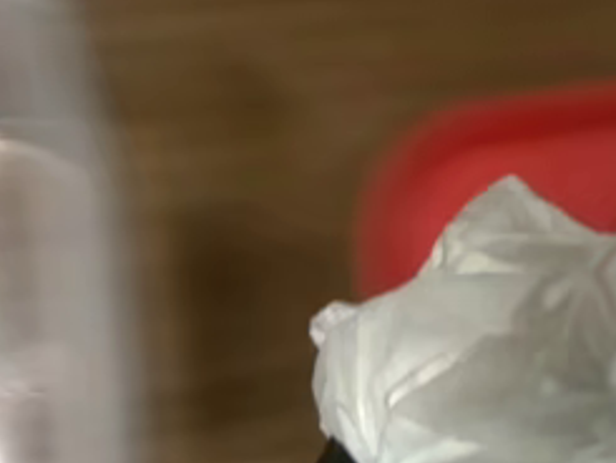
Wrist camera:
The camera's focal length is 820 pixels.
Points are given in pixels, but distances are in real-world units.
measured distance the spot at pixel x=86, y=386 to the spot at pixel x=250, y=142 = 9 cm.
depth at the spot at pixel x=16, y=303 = 27 cm.
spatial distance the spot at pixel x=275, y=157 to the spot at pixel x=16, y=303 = 9 cm.
